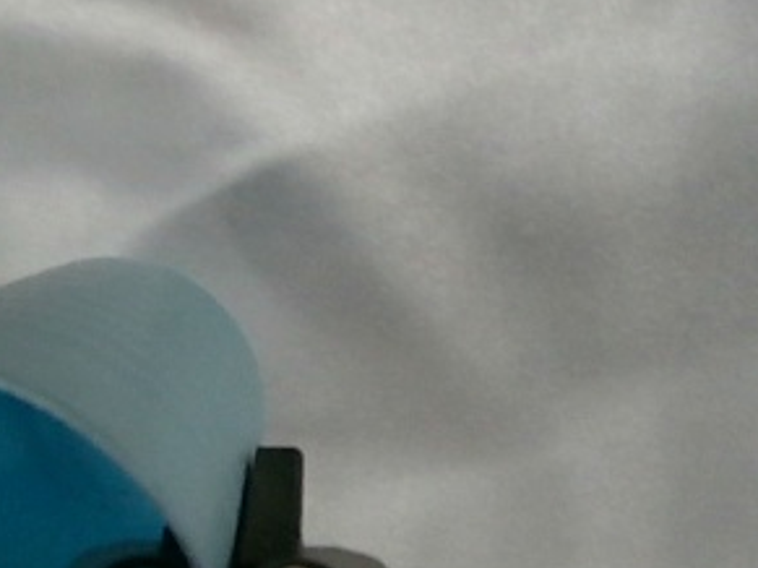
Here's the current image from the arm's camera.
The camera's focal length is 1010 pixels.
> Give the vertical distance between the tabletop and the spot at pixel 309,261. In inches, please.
About 0.0 in
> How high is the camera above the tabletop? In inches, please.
About 8.5 in
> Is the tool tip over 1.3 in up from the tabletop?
Yes
